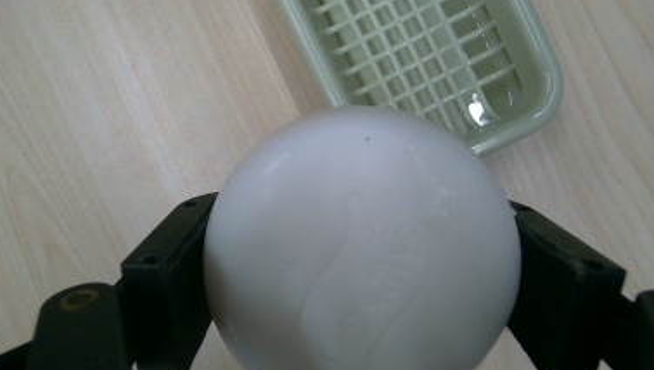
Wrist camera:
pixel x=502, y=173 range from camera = 18.1 centimetres
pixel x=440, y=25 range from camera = 16.4 centimetres
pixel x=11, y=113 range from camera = 18.0 centimetres
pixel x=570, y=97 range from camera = 18.0 centimetres
